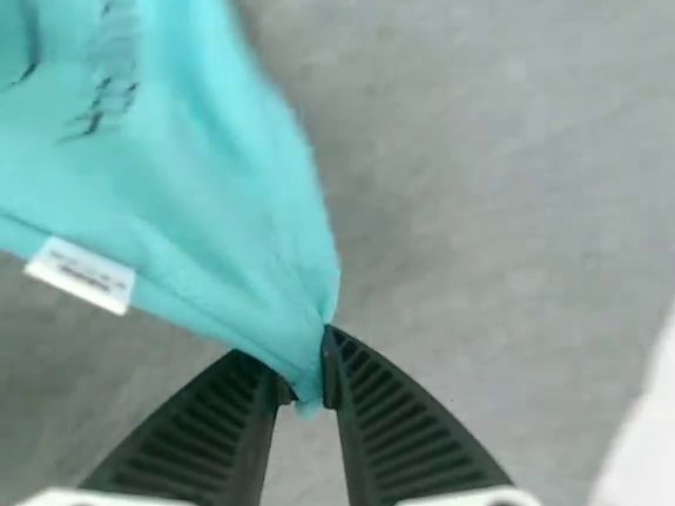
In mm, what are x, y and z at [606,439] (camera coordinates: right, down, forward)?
(231, 160, 451)

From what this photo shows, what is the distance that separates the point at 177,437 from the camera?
3.63 inches

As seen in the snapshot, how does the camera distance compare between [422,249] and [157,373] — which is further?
[422,249]

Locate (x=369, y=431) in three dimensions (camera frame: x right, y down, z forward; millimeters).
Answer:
(6, 33, 97)

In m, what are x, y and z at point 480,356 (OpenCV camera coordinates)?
(0.100, 0.072, 0.367)

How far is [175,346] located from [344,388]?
175 millimetres

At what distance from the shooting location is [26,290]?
0.758 feet

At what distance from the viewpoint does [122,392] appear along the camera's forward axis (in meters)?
0.256

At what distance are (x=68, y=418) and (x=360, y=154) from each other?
0.641 ft

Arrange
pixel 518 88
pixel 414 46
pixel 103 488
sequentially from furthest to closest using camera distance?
pixel 518 88 > pixel 414 46 > pixel 103 488

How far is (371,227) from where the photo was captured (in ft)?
1.011

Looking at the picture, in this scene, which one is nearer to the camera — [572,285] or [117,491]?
[117,491]

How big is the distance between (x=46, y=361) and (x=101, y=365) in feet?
0.075

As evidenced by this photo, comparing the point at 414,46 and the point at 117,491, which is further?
the point at 414,46

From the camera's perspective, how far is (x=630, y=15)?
38.8cm

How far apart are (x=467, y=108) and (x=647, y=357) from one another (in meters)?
0.298

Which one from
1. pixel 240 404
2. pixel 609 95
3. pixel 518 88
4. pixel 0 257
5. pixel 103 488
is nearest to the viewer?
pixel 103 488

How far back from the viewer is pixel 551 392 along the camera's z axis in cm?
40.7

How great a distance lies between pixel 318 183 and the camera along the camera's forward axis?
0.287 meters

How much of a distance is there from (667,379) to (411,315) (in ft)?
0.950

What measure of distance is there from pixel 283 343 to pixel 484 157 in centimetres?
25.5

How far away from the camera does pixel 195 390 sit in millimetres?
105

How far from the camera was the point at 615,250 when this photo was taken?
421mm
